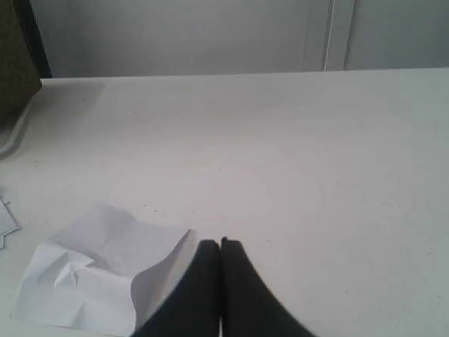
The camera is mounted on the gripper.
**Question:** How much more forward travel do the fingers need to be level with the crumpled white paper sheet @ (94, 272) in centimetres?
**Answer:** about 14.8cm

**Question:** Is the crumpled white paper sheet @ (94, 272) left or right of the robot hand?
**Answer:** left

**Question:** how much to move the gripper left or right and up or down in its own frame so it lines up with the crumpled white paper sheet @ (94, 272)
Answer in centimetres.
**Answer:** left by 9.6cm / down by 10.9cm

